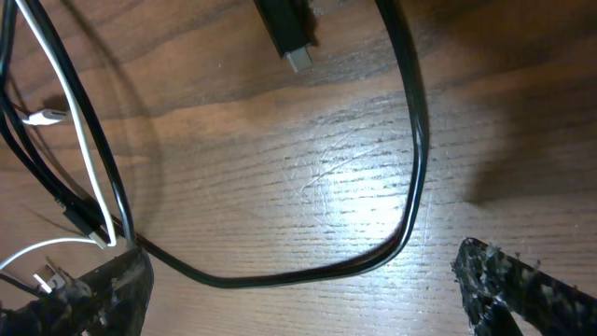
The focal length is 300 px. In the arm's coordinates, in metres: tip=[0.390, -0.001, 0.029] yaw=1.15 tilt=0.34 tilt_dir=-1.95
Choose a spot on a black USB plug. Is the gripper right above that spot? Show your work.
Black USB plug: pixel (283, 18)
Where the gripper would land: (329, 207)
Offset right in the image ≈ -0.018 m
Offset up in the image ≈ 0.073 m
Image right, in the arm's axes = (cos(yaw), sin(yaw)) = (cos(1.15), sin(1.15)) = (0.408, 0.913)
Image up, in the arm's axes = (-sin(yaw), cos(yaw)) = (-0.913, 0.408)
Move = offset right · image right + offset up · image up = -0.018 · (0.408, 0.913) + 0.073 · (-0.913, 0.408) = (-0.074, 0.013) m
Goal = tip + move = (0.390, -0.001) + (-0.074, 0.013) = (0.316, 0.012) m
Length of the move = √((-0.074)² + 0.013²) = 0.075 m
Lined up (within 0.02 m)? 0.075 ≥ 0.02, so no
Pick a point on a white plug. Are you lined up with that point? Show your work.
White plug: pixel (44, 118)
Where the gripper would land: (329, 207)
Offset right in the image ≈ -0.161 m
Offset up in the image ≈ 0.024 m
Image right, in the arm's axes = (cos(yaw), sin(yaw)) = (cos(1.15), sin(1.15)) = (0.408, 0.913)
Image up, in the arm's axes = (-sin(yaw), cos(yaw)) = (-0.913, 0.408)
Move = offset right · image right + offset up · image up = -0.161 · (0.408, 0.913) + 0.024 · (-0.913, 0.408) = (-0.088, -0.137) m
Goal = tip + move = (0.390, -0.001) + (-0.088, -0.137) = (0.302, -0.138) m
Length of the move = √((-0.088)² + (-0.137)²) = 0.163 m
Lined up (within 0.02 m)? 0.163 ≥ 0.02, so no
